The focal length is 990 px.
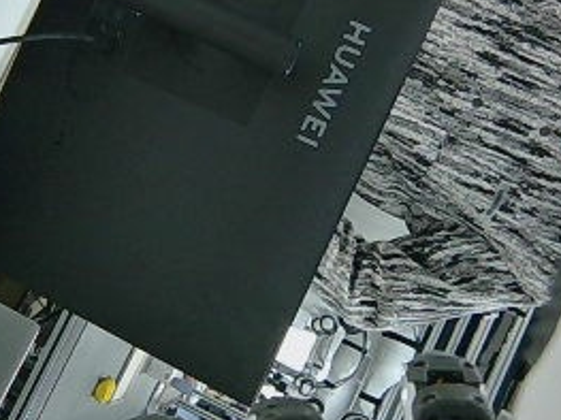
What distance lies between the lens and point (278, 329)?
0.801 metres

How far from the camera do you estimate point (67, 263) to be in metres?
0.843

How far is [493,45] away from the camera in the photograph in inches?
54.48

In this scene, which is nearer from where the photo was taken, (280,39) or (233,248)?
(280,39)

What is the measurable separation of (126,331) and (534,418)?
2.500 feet

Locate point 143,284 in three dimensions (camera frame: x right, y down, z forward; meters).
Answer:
(-0.114, 0.062, 0.825)

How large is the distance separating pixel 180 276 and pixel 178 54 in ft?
0.608

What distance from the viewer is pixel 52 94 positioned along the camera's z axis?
84.7 centimetres

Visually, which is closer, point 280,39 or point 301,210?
point 280,39

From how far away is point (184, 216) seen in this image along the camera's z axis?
817 mm

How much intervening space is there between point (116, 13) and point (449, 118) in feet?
2.139

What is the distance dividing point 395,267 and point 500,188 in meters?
0.193

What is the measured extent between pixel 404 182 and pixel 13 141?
722 millimetres

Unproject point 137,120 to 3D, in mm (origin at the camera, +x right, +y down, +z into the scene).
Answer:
(-121, -76, 828)

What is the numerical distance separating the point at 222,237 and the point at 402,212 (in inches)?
29.61

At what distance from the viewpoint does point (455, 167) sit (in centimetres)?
138.2

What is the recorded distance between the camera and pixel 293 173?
801 mm

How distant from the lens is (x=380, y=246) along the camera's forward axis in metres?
1.507

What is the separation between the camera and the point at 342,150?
796mm

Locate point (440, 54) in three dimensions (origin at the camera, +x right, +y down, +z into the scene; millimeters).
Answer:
(219, -215, 1373)
